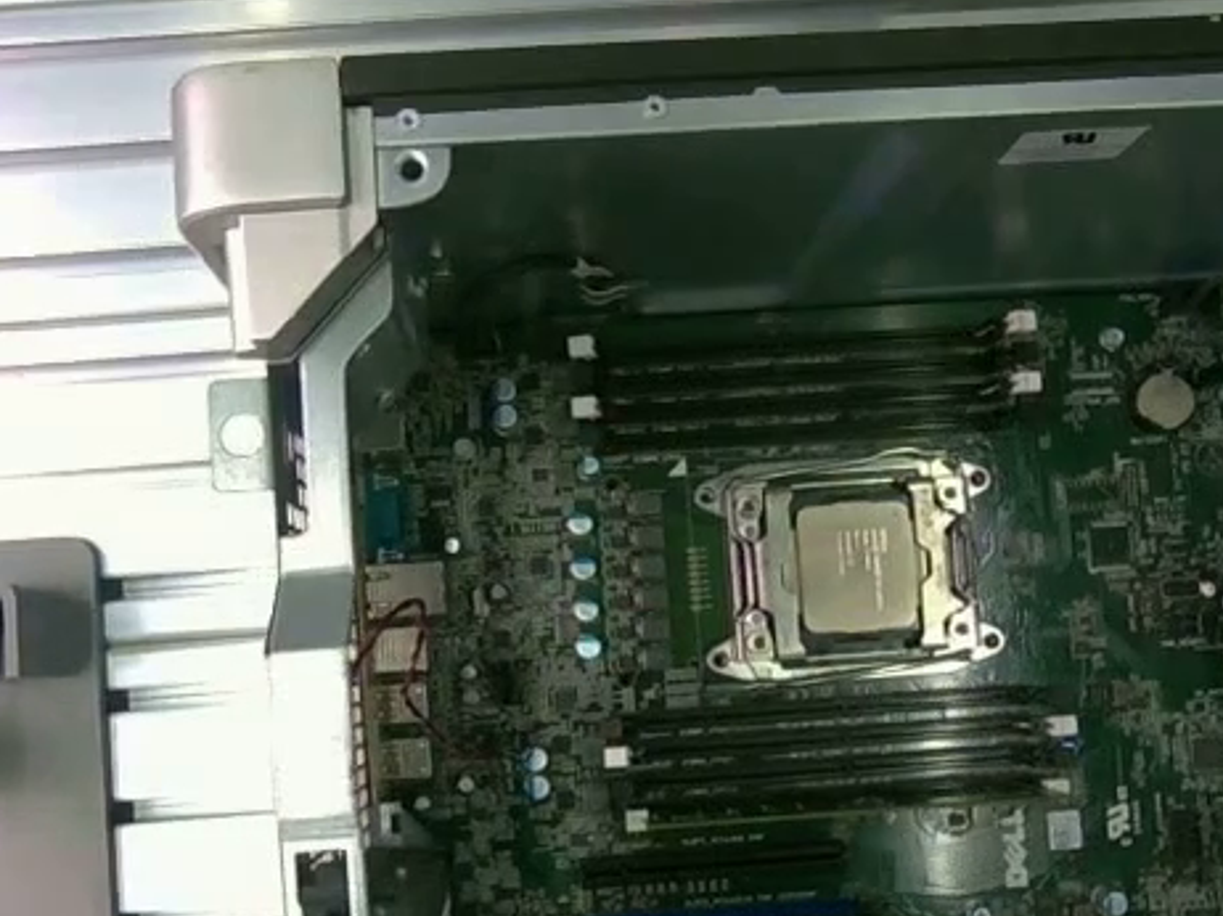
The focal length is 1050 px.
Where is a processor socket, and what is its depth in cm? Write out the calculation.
Location: (851, 554)
Opposite edges: (731, 575), (971, 559)
Size in pixels = √((971 - 731)² + (575 - 559)²) = 241 px
Real size ≈ 8.3 cm
Distance = focal length × real size / size in pixels = 1050 × 8.3 / 241 = 36.2 cm
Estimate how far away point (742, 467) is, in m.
0.359
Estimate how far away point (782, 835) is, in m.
0.355
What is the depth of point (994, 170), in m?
0.256
